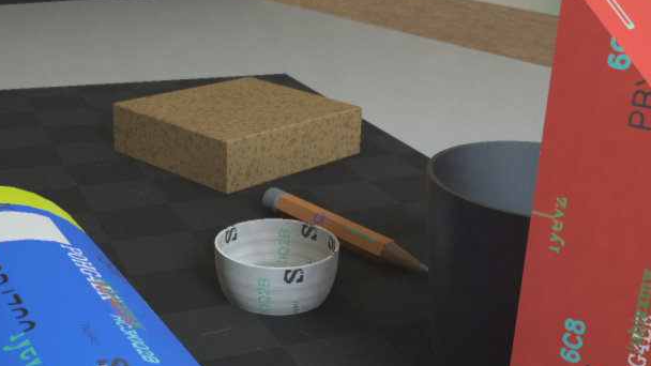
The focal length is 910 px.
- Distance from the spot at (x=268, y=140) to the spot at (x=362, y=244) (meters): 0.10 metres
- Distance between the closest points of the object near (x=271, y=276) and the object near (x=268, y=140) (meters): 0.08 metres
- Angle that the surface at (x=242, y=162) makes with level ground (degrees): 90°
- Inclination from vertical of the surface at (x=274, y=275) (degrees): 1°
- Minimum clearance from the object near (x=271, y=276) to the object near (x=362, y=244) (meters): 0.02 metres
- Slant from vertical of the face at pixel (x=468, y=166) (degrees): 5°
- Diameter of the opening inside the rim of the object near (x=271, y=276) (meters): 0.04 metres
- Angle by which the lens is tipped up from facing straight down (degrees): 70°
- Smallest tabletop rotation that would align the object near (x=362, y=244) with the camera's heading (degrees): 43°
